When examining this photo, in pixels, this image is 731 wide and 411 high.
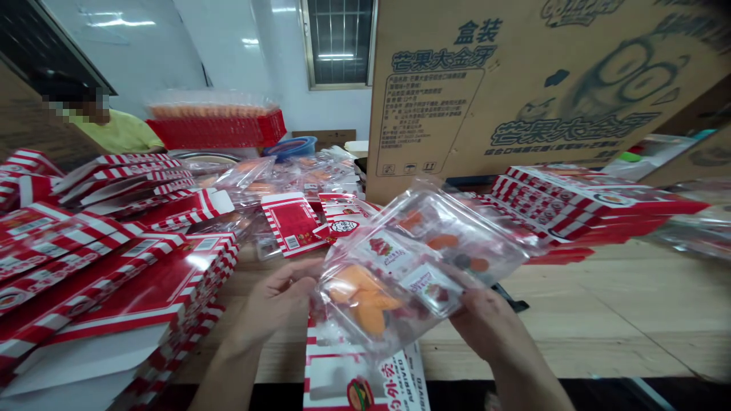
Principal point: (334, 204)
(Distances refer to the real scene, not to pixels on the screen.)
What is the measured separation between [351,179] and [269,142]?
1.422 ft

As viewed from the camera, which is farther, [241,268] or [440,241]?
[241,268]

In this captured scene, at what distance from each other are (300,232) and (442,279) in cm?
35.3

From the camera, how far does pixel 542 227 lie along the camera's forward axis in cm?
36.1

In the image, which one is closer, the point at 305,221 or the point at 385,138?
the point at 385,138

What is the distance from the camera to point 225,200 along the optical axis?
0.48 m

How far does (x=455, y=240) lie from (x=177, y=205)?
0.58 m

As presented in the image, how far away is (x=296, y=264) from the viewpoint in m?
0.20

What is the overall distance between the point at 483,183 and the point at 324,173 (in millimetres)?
527

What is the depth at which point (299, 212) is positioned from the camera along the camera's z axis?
0.50 metres

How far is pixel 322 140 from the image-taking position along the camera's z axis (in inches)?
79.19

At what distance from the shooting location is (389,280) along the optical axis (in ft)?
0.59

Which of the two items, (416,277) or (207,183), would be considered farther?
(207,183)

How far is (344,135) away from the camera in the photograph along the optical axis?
1.92 m

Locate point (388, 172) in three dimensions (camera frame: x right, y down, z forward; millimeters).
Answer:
(147, -116, 494)

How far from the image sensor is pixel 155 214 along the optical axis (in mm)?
422

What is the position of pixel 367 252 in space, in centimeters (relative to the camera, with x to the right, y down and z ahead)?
(3.4, 6.9, 19.1)

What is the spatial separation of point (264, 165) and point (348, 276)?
562mm

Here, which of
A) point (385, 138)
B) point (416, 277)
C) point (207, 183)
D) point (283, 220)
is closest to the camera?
point (416, 277)

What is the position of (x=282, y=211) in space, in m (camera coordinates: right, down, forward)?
(-0.142, 0.026, 0.490)

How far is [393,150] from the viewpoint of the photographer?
1.465ft

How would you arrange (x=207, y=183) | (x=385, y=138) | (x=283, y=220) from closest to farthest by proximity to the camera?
1. (x=385, y=138)
2. (x=283, y=220)
3. (x=207, y=183)

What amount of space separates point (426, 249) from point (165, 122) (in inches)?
39.05
